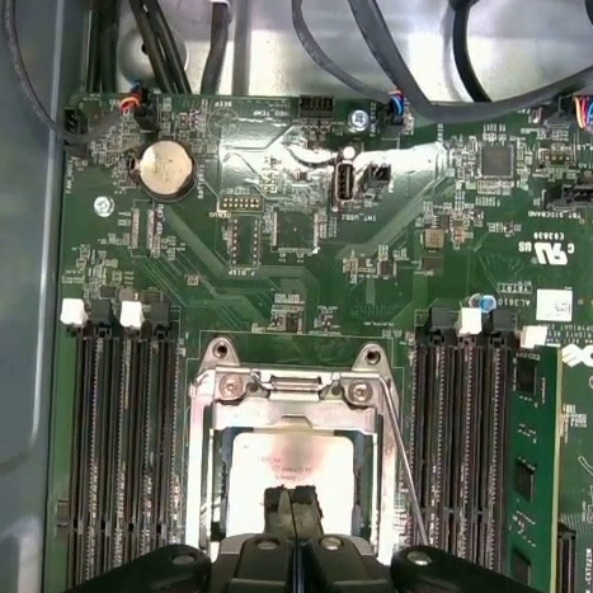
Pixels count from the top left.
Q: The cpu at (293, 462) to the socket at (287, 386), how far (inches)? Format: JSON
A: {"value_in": 1.0}
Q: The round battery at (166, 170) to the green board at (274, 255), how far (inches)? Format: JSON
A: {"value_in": 2.0}
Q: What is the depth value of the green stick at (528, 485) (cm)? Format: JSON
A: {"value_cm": 16.2}
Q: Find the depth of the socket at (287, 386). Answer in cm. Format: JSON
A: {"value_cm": 18.0}
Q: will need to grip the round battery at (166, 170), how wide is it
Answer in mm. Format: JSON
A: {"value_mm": 20}
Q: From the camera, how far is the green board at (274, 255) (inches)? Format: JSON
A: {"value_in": 7.4}
